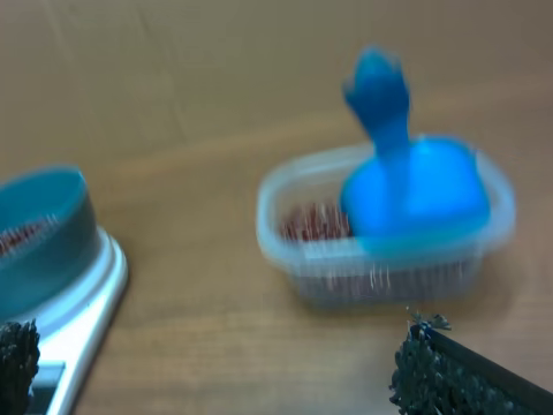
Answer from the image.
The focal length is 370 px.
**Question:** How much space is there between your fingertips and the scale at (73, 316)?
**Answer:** 255 mm

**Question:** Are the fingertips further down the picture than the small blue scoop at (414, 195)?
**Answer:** yes

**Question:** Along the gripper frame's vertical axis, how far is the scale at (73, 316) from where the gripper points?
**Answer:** 141 mm down

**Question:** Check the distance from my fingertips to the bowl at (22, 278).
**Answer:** 236 mm

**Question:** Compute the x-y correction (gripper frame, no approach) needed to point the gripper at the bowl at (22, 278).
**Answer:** 150 mm left; 93 mm down

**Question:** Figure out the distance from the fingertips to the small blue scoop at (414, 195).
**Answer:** 170 mm

